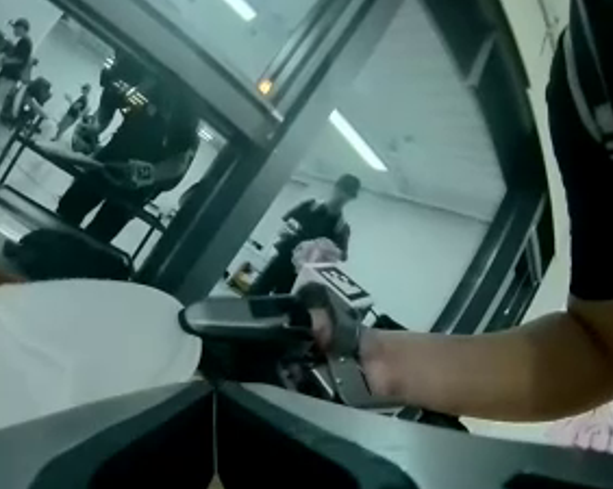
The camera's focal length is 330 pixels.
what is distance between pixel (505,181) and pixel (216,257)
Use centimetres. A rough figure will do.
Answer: 203 cm
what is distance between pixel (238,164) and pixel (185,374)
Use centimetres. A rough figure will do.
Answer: 63 cm
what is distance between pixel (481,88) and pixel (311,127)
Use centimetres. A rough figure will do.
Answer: 140 cm
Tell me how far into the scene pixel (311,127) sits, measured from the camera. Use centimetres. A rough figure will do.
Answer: 76 cm
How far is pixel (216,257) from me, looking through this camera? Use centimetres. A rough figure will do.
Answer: 71 cm
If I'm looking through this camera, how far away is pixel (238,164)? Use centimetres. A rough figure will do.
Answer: 76 cm
